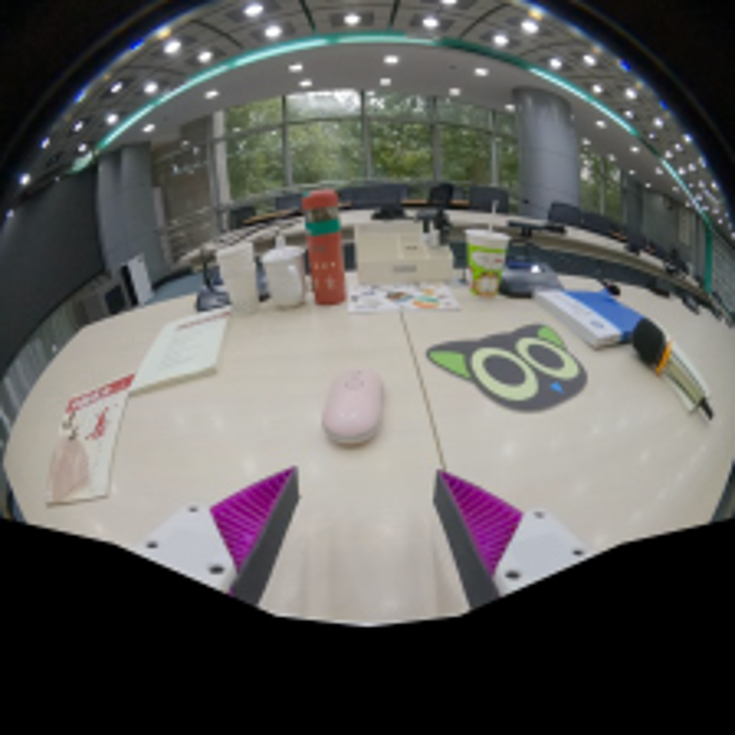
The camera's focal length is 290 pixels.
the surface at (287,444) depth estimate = 27.6 cm
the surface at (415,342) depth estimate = 41.9 cm
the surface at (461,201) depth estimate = 322.5 cm
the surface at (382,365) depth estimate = 37.7 cm
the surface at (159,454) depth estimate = 25.7 cm
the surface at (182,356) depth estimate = 41.4 cm
